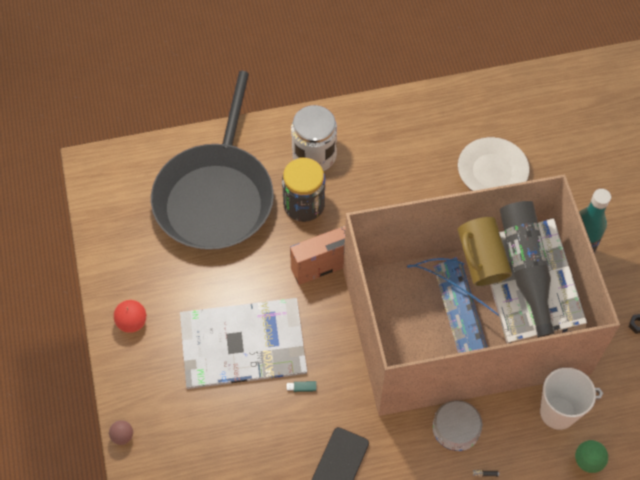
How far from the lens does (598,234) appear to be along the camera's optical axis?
2.008m

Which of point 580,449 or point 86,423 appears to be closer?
point 580,449

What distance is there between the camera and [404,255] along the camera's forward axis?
2117 millimetres

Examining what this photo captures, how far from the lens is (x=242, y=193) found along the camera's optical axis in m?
2.207

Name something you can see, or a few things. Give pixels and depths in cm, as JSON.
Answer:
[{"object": "pan", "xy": [213, 189], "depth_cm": 221.2}, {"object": "can", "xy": [457, 425], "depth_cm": 194.4}]

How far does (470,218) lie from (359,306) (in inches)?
10.51

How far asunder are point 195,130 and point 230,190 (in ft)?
0.547

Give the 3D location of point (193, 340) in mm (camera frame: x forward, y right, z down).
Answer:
(2048, -234, 186)

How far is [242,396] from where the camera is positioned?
2006 mm

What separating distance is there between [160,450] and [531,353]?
0.670m

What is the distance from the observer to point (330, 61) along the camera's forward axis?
354.2cm

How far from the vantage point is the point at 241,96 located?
2250 millimetres

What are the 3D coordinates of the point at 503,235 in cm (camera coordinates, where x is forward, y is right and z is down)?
(198.1, 32.9, -0.8)

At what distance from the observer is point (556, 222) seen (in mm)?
2057

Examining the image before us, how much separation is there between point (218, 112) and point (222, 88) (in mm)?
93

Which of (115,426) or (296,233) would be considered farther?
(296,233)

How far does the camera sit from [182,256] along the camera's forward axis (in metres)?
2.144

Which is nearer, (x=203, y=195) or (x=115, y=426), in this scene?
(x=115, y=426)
